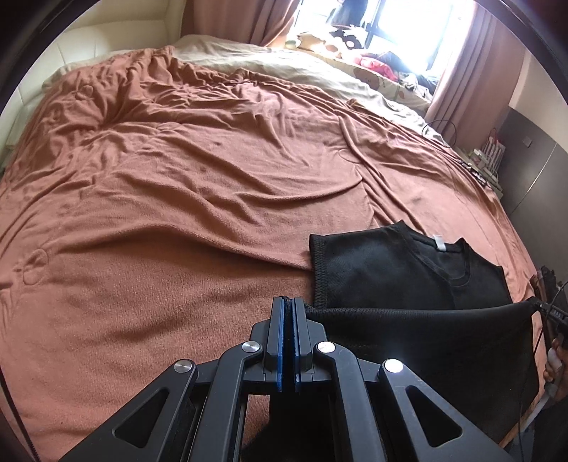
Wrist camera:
The brown bedspread seen at (178, 199) lies at a distance from point (441, 175) of about 24.3 inches.
The range from the camera to the brown bedspread seen at (178, 199) is 8.4 inches.
Along the camera's viewing axis, point (212, 291) is 6.3 inches out.
The distance from the camera to point (248, 193) is 9.3 inches.
Comparing point (309, 120) with point (180, 203), the object at greater depth is point (309, 120).
